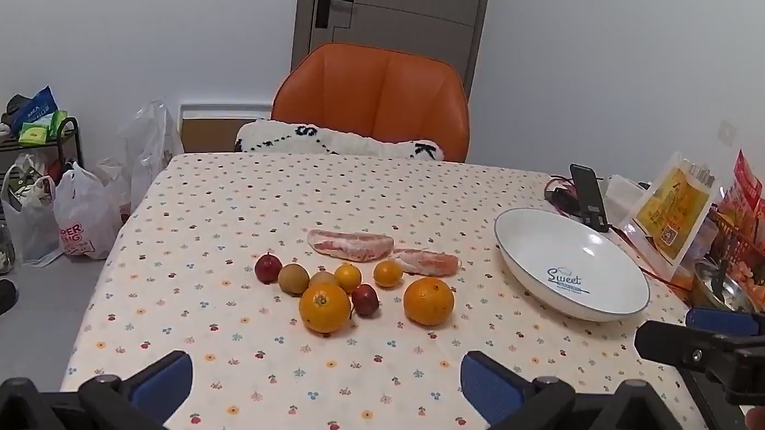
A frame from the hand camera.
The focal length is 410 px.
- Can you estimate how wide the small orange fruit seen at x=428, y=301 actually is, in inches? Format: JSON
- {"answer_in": 1.7}
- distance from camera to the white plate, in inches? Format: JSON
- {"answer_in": 17.1}
